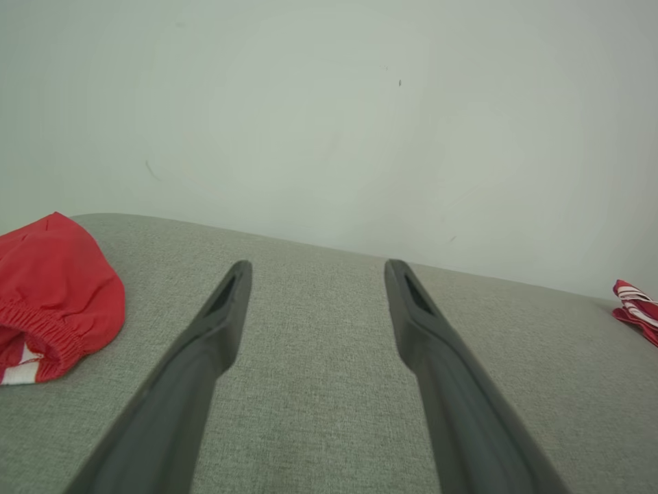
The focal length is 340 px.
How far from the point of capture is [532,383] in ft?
0.912

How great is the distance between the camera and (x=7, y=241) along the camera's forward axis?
221 mm

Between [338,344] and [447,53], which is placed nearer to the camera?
[338,344]

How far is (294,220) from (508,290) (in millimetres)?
344

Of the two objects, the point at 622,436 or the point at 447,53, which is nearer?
the point at 622,436

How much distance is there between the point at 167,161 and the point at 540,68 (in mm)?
614

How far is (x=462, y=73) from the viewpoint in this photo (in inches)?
20.17

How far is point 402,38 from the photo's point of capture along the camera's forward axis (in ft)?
1.603

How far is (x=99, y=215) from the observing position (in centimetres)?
41.8

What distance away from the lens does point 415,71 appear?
0.507 meters

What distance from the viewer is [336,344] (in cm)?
26.7

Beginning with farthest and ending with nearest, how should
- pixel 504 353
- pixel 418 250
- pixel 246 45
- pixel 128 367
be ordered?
pixel 418 250 → pixel 246 45 → pixel 504 353 → pixel 128 367

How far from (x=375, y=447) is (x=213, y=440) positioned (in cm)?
9.4

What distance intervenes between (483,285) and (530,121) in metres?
0.302

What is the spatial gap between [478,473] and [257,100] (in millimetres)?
544

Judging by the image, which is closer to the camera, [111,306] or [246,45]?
[111,306]

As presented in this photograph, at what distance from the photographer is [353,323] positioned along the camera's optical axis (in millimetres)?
295

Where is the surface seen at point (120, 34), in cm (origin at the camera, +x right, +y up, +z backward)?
(-31.1, 31.7, -46.0)

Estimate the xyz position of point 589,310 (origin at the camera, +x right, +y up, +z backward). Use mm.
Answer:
(345, -84, -454)

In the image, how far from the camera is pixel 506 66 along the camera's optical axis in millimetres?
513

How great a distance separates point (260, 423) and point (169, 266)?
0.186 meters

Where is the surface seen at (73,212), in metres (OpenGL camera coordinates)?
(-0.453, 0.061, -0.558)

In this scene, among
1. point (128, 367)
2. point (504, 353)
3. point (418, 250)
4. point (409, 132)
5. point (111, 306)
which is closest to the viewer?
point (128, 367)
